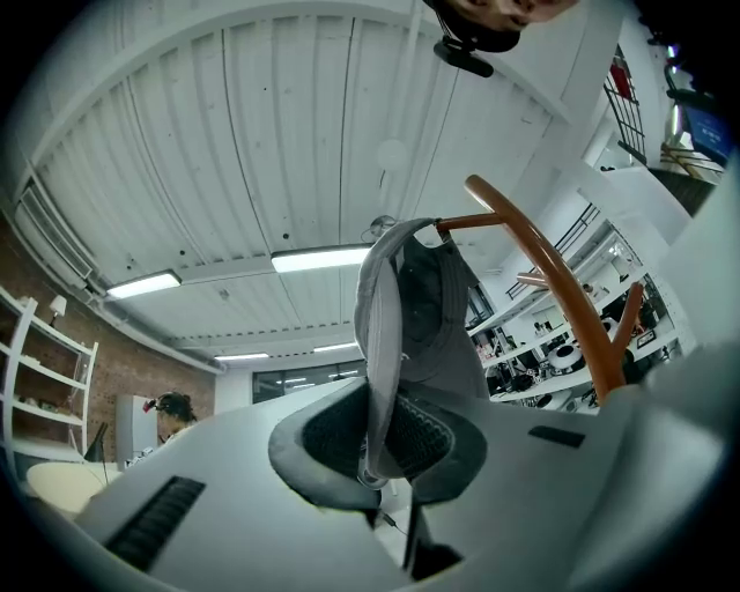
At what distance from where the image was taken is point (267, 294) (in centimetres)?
217.6

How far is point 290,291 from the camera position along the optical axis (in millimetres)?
2261

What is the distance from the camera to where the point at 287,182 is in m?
1.134

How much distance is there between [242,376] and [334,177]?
545.1cm

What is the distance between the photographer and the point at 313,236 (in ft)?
5.314

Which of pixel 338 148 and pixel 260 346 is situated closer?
pixel 338 148

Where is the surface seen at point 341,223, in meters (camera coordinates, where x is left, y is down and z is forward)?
(0.258, -0.671, 1.573)

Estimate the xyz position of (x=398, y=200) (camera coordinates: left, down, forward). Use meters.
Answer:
(-0.271, -0.867, 1.483)

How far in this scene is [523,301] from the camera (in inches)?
54.86

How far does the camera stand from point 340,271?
2.154 meters

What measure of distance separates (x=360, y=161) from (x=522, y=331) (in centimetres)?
802.7

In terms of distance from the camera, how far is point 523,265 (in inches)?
190.03

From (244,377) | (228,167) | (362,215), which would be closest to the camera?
(228,167)

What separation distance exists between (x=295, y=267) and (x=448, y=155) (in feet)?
5.286

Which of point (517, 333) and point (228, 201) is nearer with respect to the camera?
point (228, 201)

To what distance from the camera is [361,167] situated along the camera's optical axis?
117.3 cm

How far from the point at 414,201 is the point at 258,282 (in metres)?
2.003
